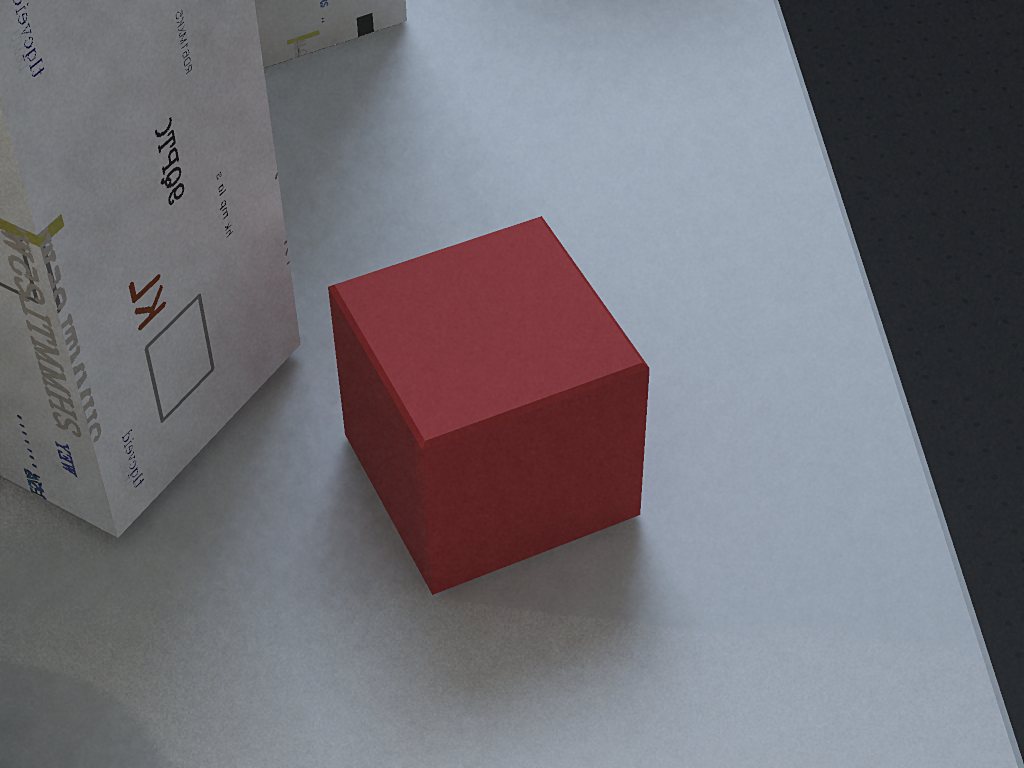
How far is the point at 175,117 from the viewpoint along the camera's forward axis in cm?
35.1

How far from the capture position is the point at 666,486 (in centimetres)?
40.5

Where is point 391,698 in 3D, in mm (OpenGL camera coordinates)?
(-23, -61, -370)

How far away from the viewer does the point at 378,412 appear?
375mm

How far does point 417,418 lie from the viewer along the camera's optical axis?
1.165 ft

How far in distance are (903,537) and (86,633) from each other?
16.8 centimetres

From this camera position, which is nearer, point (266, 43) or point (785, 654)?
point (785, 654)

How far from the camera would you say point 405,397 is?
359 millimetres

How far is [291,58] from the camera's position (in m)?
0.502

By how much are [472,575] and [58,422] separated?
88mm

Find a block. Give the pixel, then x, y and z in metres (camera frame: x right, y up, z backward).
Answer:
[490, 401], at (-0.004, -0.003, -0.358)

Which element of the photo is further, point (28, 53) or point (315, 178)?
point (315, 178)

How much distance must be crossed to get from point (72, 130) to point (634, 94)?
0.656 feet

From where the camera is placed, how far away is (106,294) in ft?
1.163

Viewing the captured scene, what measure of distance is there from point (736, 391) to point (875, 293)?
1060mm

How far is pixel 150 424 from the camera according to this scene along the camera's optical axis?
38.6 centimetres

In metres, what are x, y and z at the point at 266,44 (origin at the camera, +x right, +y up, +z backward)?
(-0.064, 0.088, -0.495)

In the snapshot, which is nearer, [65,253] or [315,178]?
[65,253]
